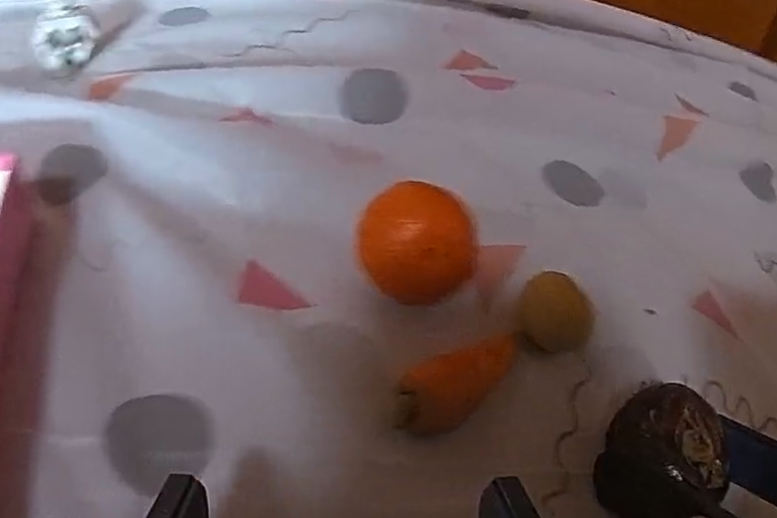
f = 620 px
### Could you tell me the width of the carrot located at <438, 393> in centimetres?
1.9

### What is the distance between the dark wrinkled fruit located at <667, 429> and the carrot located at <438, 393>, measured point to point in centimetres?
7.0

### What is the distance between the camera and the dark wrinkled fruit located at <667, 429> in centimetres?
16.0

